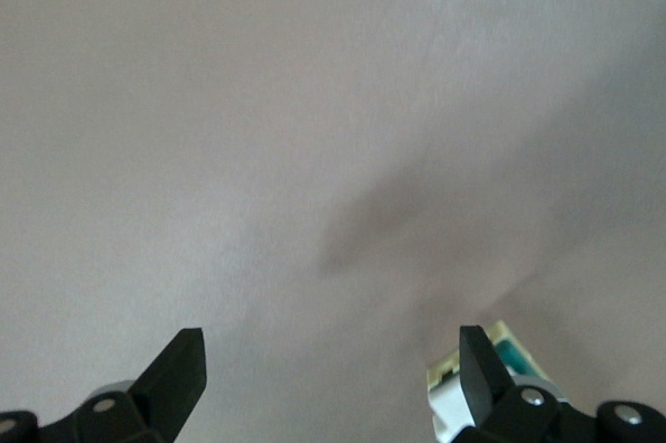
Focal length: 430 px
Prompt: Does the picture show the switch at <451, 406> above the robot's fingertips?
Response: No.

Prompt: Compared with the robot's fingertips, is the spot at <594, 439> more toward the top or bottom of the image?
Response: Bottom.

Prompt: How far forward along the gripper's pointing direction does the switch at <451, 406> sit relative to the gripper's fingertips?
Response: Approx. 13 millimetres.

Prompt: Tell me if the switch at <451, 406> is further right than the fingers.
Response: Yes.

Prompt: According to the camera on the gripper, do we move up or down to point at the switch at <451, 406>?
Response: Down.

